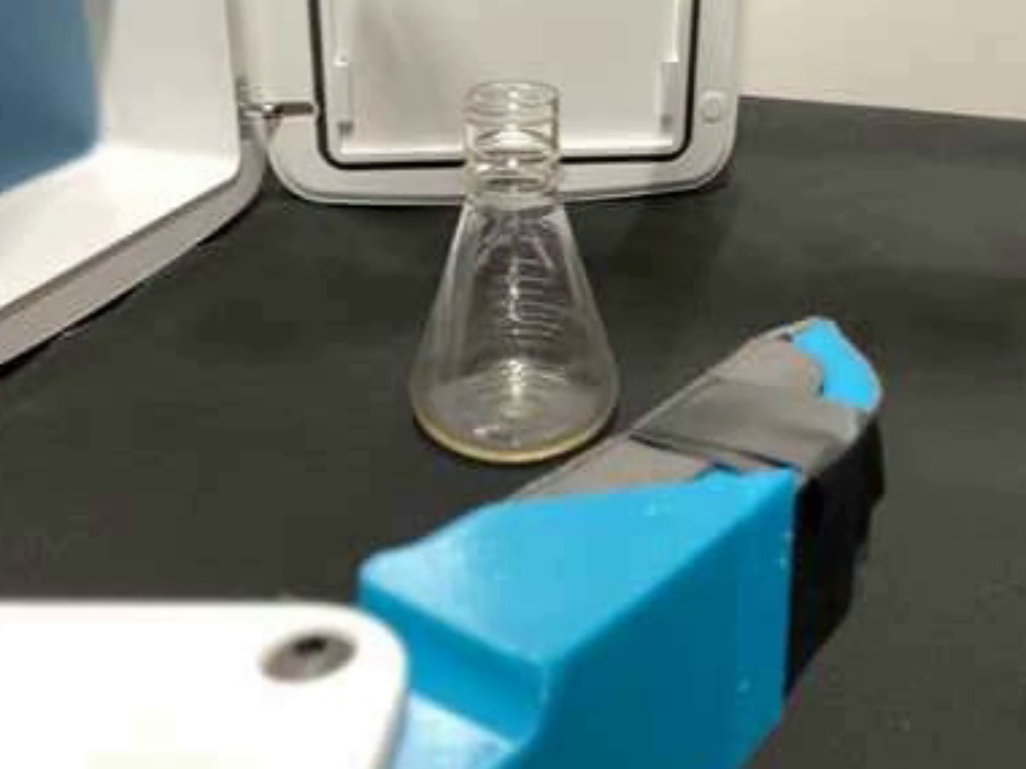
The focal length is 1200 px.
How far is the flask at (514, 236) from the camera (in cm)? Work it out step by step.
Actual size: about 13.7 cm
Endpoints: (514, 82), (514, 460)
Apparent size = 460 - 82 = 378 px
Depth = focal length * actual size / apparent size = 1200 * 13.7 / 378 = 43.5 cm
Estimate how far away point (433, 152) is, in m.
0.672
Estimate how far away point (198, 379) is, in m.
0.493
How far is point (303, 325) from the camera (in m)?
0.539
